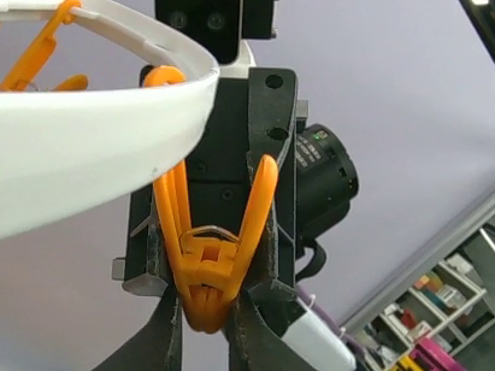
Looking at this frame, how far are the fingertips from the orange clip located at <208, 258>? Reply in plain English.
Around 19mm to the orange clip located at <208, 258>.

